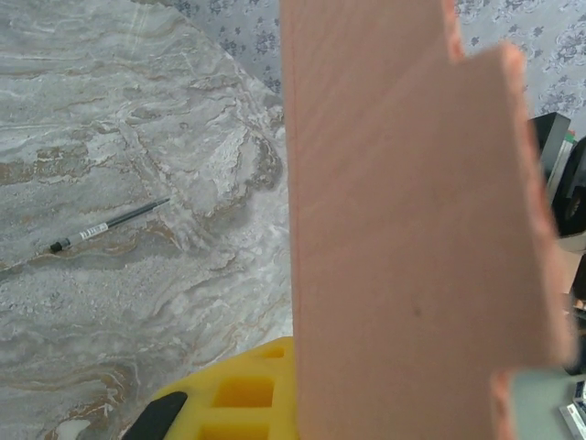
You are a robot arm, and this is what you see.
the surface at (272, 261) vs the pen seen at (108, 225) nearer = The pen seen at (108, 225).
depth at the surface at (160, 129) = 47.9 cm.
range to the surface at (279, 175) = 56.4 cm.
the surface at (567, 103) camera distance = 52.3 cm.
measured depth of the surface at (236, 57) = 74.1 cm.
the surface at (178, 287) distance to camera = 37.7 cm.
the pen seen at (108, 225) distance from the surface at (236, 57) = 51.5 cm.
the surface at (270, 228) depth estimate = 49.5 cm.
